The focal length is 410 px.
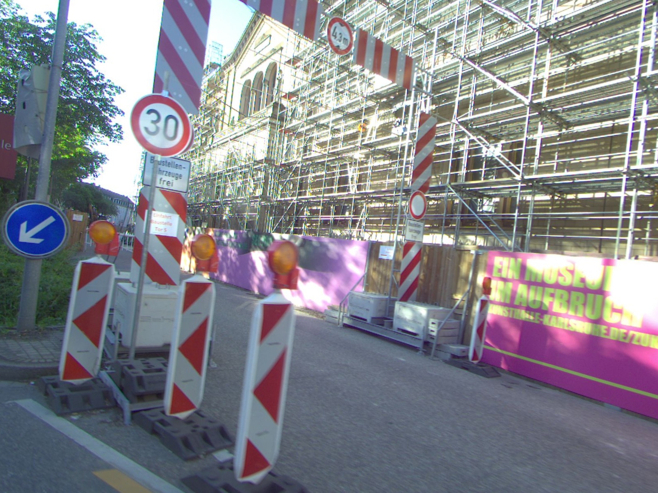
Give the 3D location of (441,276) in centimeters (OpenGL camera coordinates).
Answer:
(235, -61, -835)

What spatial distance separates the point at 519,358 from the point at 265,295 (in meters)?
8.36

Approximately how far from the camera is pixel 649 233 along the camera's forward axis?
9979 millimetres

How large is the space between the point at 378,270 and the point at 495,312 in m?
3.19

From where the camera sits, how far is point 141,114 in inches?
157

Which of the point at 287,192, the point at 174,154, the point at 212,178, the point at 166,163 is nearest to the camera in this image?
the point at 174,154

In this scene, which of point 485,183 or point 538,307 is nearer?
point 538,307

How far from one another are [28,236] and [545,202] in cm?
1342

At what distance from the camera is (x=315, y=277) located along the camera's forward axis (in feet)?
37.0

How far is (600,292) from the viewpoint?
5818 millimetres

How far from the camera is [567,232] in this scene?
488 inches

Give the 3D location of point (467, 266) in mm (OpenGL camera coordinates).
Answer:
(2710, -366, -7846)

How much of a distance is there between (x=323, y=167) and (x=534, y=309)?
56.5ft

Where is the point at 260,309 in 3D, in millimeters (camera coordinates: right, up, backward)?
(-1706, -1511, -10089)

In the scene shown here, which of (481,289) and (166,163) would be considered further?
(481,289)

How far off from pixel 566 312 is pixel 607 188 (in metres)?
6.85

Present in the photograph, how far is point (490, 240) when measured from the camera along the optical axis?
47.4 ft

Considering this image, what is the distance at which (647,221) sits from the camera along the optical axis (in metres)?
10.7

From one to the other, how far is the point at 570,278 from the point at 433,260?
2.83 metres

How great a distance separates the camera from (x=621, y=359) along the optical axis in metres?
5.48

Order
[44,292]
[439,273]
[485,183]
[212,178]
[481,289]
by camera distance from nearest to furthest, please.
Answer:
[44,292] → [481,289] → [439,273] → [485,183] → [212,178]

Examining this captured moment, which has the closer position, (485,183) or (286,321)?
(286,321)

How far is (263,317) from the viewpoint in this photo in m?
8.94
